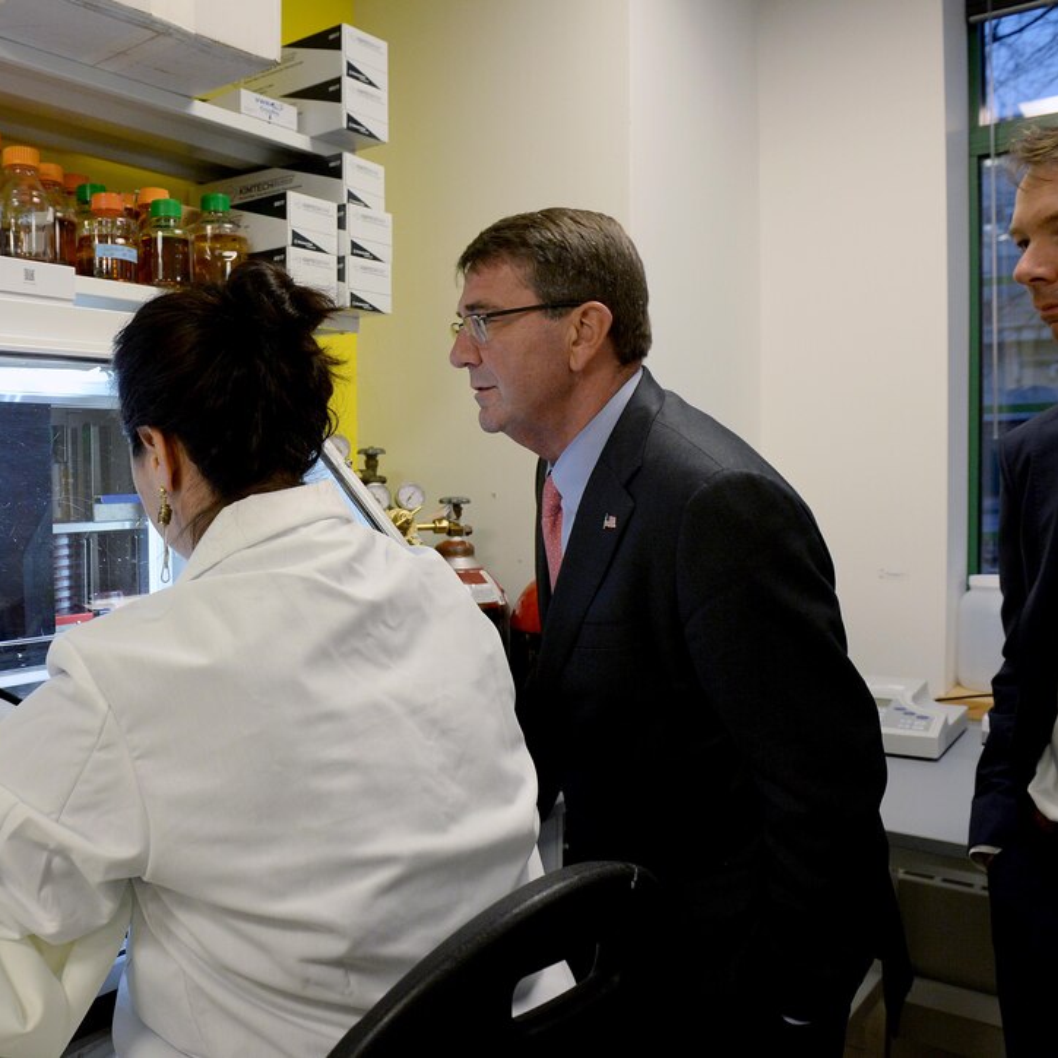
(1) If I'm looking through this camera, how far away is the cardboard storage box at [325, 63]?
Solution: 148.9 cm
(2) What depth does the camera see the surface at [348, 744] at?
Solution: 75.3 cm
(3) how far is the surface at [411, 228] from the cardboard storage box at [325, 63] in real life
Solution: 47.1 cm
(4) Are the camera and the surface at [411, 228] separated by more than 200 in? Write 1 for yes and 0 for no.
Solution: 0
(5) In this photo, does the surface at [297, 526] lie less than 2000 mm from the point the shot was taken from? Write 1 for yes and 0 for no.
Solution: 1
